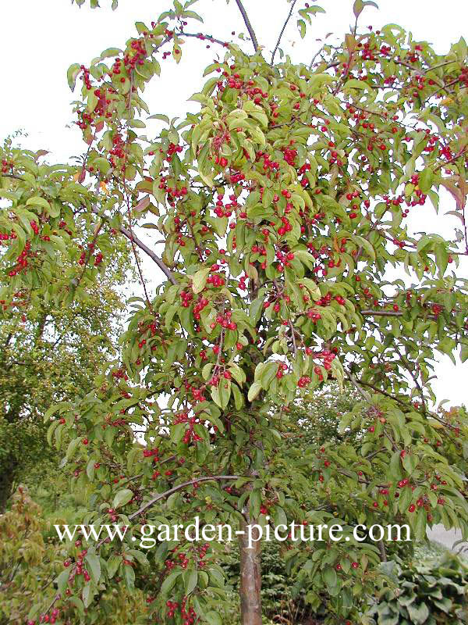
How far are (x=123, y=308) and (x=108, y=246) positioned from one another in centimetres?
559

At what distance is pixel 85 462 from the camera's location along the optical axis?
8.20ft

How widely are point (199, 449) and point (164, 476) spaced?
441 millimetres

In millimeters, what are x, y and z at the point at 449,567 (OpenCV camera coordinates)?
(1951, 2303, 4863)

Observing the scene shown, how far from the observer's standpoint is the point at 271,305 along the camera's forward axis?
1786 mm

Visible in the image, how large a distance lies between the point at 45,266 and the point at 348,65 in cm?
153

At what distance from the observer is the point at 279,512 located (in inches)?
80.6

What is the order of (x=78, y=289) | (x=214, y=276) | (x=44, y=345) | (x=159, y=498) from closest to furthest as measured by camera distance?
1. (x=214, y=276)
2. (x=159, y=498)
3. (x=78, y=289)
4. (x=44, y=345)

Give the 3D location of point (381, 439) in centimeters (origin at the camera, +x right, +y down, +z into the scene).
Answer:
(63, 54, 231)

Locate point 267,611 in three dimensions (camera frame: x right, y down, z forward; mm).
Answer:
(325, 2854, 5145)

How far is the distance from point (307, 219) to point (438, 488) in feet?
3.77

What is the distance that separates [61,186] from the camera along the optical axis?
216cm

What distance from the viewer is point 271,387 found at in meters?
1.61

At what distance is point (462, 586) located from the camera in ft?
14.9

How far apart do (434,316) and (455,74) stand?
3.60 ft

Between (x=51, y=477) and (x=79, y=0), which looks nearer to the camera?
(x=79, y=0)

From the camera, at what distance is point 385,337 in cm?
280

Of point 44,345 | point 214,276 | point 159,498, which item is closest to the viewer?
point 214,276

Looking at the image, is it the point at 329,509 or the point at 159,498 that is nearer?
the point at 159,498

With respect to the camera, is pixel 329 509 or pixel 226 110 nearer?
pixel 226 110

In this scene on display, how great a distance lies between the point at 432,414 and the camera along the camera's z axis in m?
2.74

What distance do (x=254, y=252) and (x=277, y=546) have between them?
16.6 feet

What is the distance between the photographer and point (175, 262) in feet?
8.03
